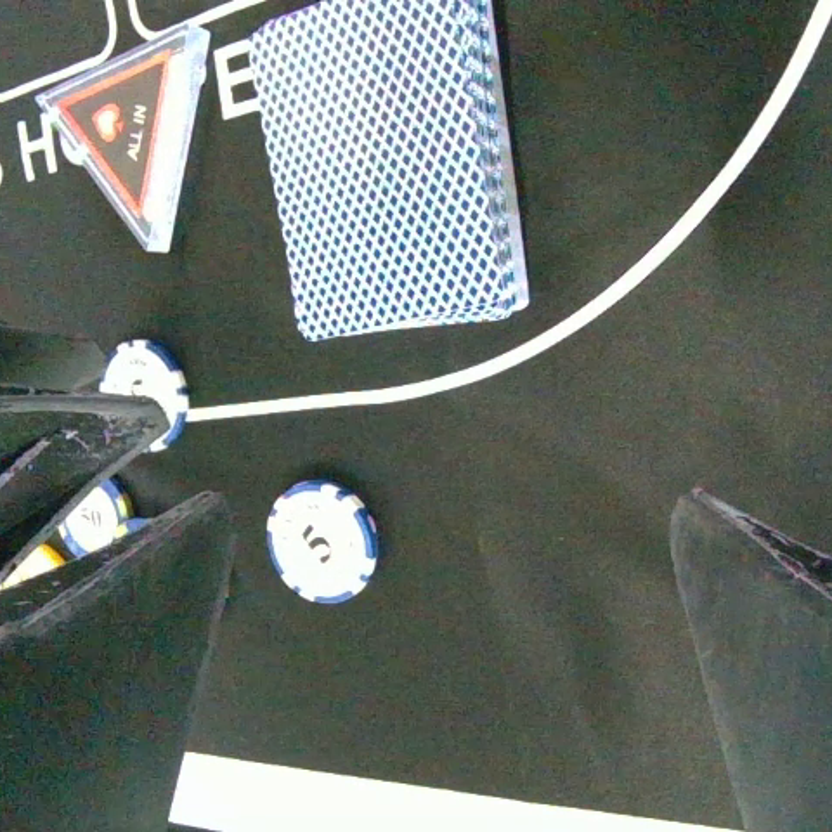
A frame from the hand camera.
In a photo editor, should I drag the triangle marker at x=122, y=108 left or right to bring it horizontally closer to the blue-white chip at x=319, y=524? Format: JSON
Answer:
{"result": "right"}
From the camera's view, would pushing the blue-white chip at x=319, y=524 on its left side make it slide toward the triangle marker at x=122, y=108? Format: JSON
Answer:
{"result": "no"}
